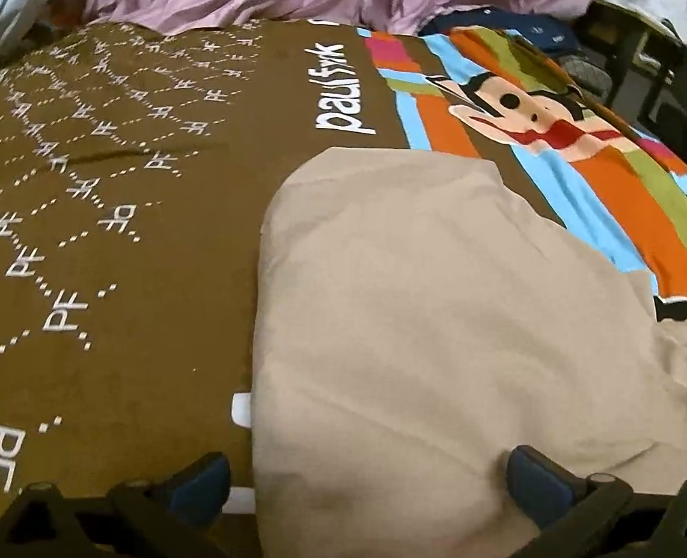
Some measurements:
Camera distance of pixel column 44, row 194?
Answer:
About 31.7 cm.
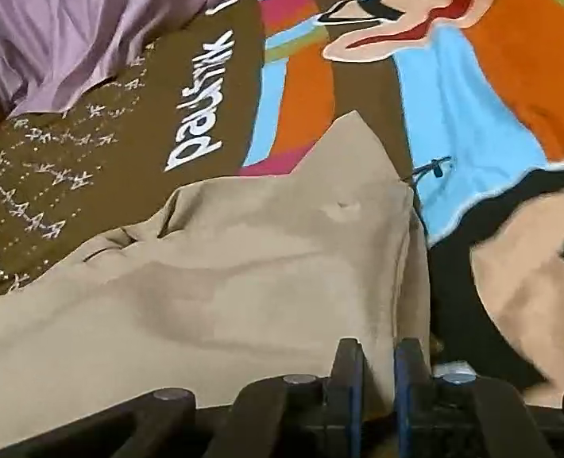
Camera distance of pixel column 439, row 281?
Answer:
About 27.8 cm.
